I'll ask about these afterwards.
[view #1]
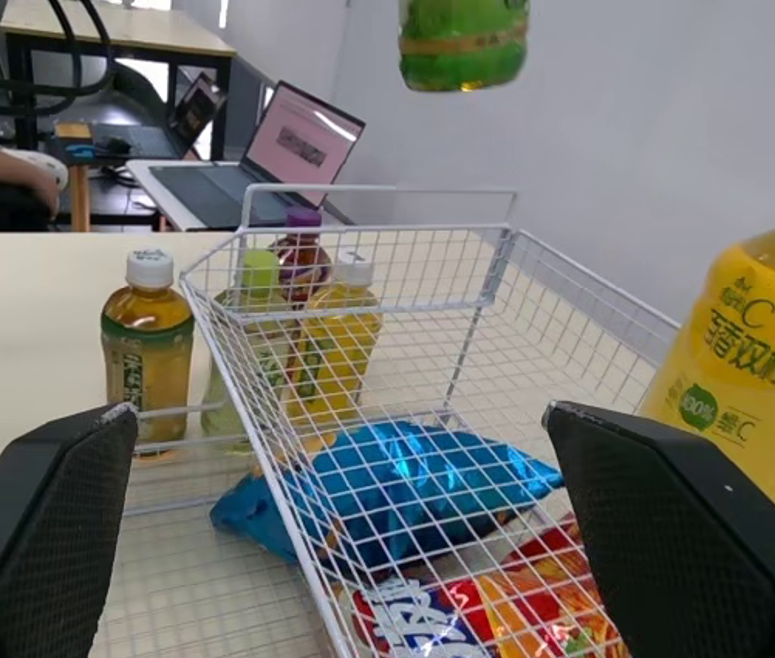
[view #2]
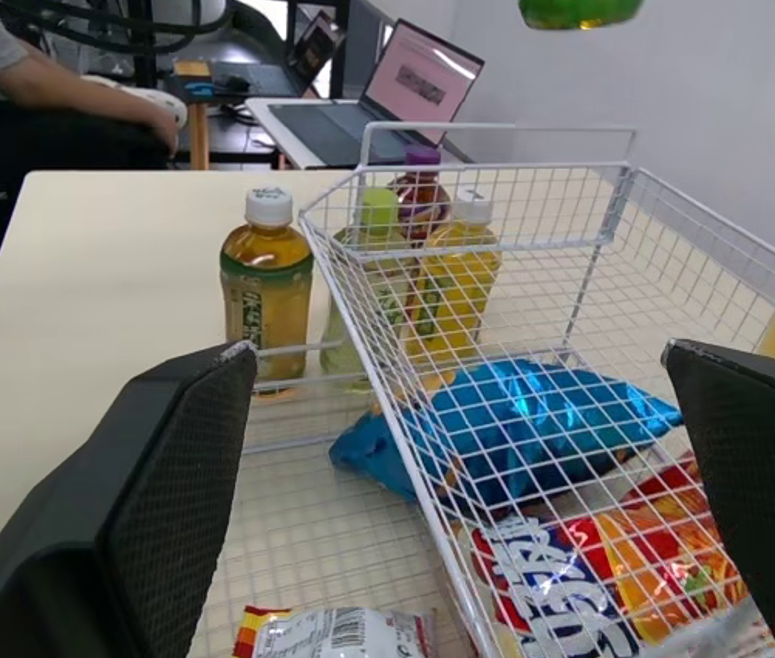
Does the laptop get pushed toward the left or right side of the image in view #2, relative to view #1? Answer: right
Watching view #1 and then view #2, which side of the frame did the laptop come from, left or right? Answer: left
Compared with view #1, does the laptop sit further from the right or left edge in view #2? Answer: left
